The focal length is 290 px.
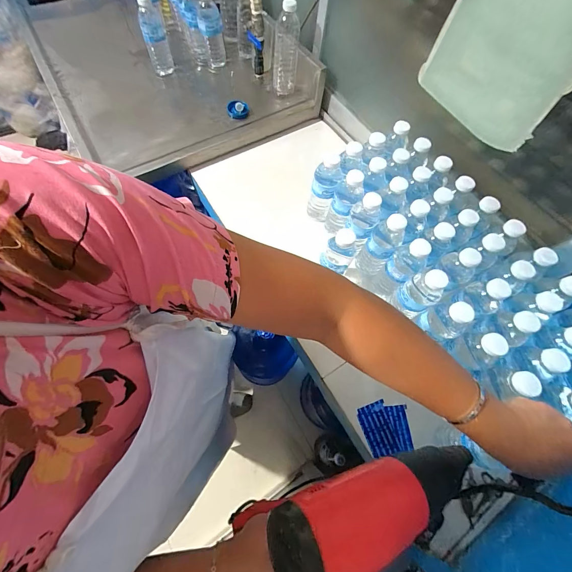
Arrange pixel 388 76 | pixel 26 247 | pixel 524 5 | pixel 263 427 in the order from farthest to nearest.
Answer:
1. pixel 263 427
2. pixel 388 76
3. pixel 524 5
4. pixel 26 247

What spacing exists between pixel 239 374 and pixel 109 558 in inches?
43.02

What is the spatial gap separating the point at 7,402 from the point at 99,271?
0.258 feet

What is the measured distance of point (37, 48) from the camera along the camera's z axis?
80.6 centimetres

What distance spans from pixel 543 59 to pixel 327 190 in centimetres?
36.0

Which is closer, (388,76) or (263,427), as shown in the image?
(388,76)

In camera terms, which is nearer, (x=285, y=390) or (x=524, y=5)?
(x=524, y=5)

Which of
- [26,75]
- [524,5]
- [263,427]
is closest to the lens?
[524,5]

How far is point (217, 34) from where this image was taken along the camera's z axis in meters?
0.74

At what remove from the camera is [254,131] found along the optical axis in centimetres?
73.9

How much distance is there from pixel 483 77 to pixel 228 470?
55.69 inches

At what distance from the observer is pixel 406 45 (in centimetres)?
78.1

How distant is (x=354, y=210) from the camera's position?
56.2 centimetres

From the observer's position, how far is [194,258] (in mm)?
196

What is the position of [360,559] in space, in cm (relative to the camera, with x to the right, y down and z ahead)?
(6.3, 23.5, 27.5)

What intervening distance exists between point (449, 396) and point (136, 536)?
298 millimetres

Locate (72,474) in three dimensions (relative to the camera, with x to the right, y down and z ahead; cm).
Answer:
(-14.0, 12.2, 19.8)

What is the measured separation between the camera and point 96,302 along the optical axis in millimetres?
172

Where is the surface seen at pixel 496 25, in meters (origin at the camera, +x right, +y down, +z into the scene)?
(0.320, -0.400, 0.417)

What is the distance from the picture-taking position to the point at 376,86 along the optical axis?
895mm

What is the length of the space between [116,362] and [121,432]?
0.06m

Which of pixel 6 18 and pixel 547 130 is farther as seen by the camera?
pixel 6 18

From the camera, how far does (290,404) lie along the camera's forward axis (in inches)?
49.77
